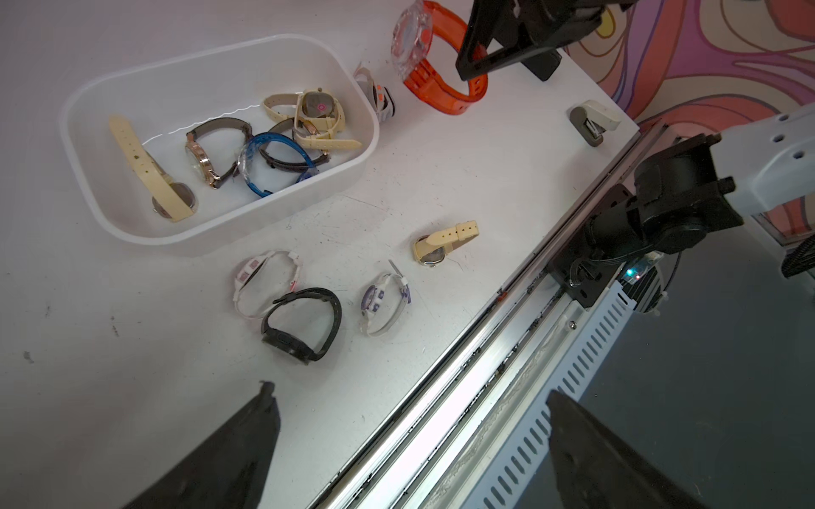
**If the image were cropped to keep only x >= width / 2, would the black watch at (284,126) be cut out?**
yes

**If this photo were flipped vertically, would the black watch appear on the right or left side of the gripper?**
left

